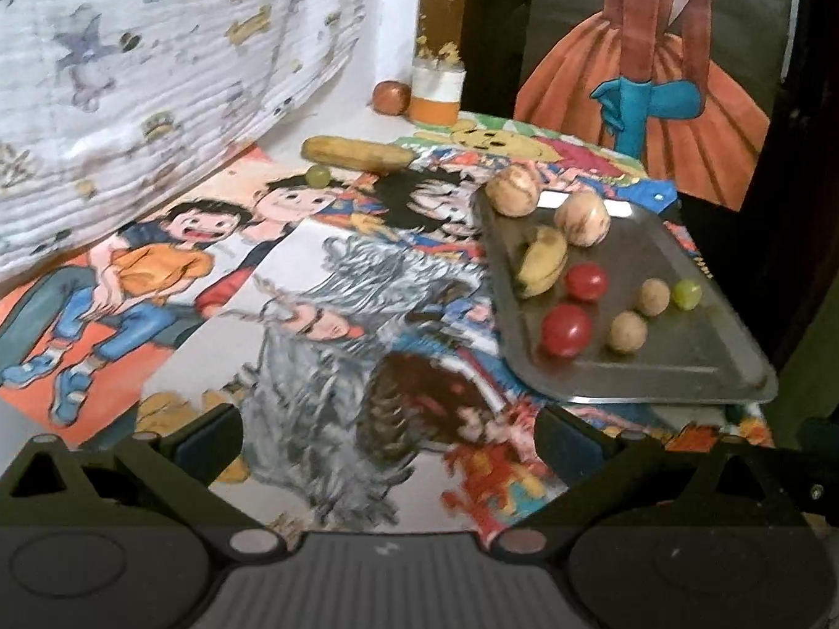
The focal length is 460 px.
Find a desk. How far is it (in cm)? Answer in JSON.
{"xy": [273, 302], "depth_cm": 27.6}
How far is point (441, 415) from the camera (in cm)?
20.4
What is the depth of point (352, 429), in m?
0.197
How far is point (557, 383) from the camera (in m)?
0.230
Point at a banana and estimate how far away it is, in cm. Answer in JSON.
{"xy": [542, 262], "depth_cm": 30.2}
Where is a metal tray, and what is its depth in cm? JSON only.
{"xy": [693, 364], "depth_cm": 25.9}
